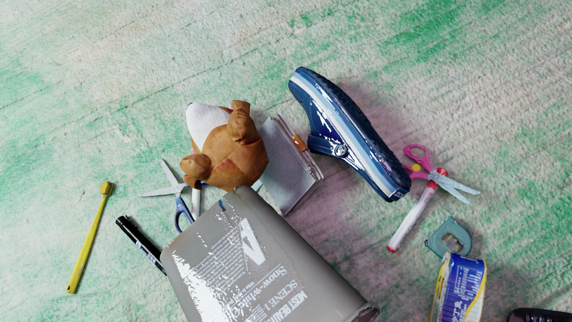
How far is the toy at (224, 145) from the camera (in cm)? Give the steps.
Edge pixels: (232, 100), (232, 190)
Physical span across the line of sight: about 13.2 cm
Span in the image = 190 - 100 = 90 px
Focal length: about 410 px
Distance from the camera = focal length * physical span / span in the image = 410 * 13.2 / 90 = 60.1 cm
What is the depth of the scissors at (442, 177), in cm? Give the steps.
Edge pixels: (403, 149), (470, 203)
Physical span across the line of sight: about 12.6 cm
Span in the image = sqrt((470 - 403)^2 + (203 - 149)^2) = 86 px
Distance from the camera = focal length * physical span / span in the image = 410 * 12.6 / 86 = 60.1 cm
